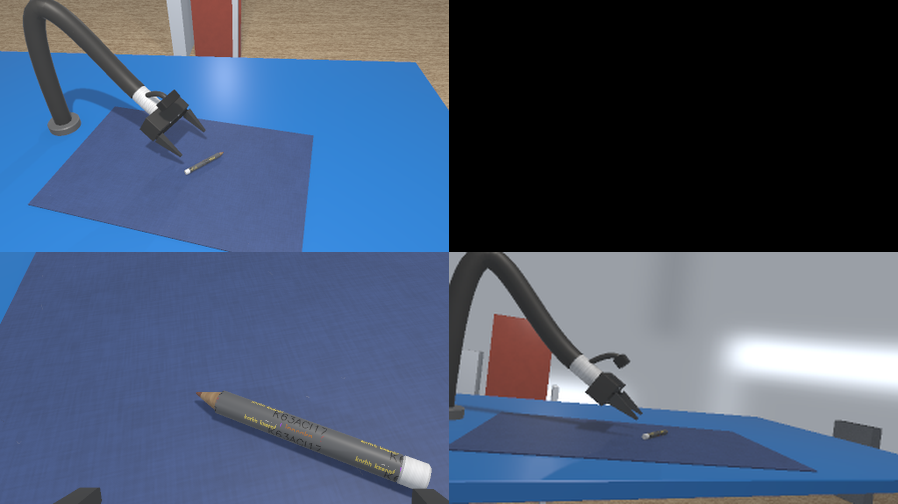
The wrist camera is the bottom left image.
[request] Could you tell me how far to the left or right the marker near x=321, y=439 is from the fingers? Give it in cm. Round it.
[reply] Best guess: 3 centimeters to the right.
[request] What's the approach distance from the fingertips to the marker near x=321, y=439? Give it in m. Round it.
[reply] Roughly 0.05 meters.
